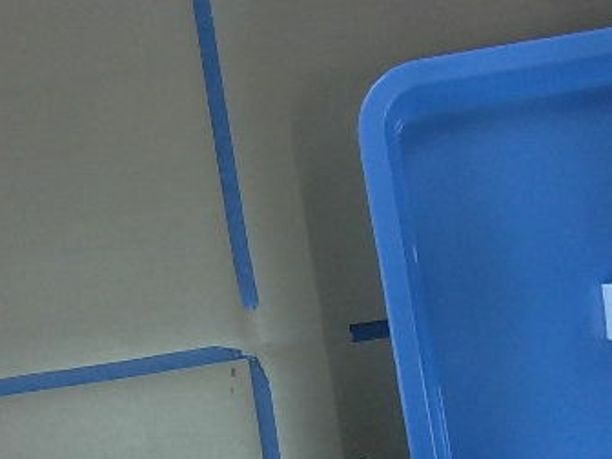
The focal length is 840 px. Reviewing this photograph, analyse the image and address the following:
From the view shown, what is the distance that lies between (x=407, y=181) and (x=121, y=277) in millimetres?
176

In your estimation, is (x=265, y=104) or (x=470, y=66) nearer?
(x=470, y=66)

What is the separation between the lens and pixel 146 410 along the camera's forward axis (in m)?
0.486

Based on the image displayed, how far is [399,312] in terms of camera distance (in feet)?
1.494

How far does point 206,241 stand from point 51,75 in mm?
134

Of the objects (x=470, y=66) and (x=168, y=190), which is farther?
(x=168, y=190)

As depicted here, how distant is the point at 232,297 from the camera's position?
0.490m

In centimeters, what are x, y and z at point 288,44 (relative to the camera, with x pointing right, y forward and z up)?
(-1.0, 50.0, 10.7)

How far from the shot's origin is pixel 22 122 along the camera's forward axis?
49.9 centimetres

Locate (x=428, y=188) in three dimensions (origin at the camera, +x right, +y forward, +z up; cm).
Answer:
(7.1, 49.0, 2.3)

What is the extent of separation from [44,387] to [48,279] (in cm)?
6.3

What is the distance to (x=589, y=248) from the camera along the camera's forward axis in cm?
48.7

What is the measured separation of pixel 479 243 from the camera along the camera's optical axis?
0.488 meters

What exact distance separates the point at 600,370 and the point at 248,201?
0.225 metres

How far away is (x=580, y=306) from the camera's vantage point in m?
0.485

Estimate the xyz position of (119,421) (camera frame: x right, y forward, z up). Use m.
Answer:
(-0.109, 0.486, -0.113)

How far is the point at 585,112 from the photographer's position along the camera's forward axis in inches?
19.35

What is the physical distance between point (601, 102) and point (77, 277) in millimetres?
320

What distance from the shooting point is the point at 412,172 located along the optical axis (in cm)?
49.0

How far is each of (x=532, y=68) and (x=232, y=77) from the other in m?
0.169
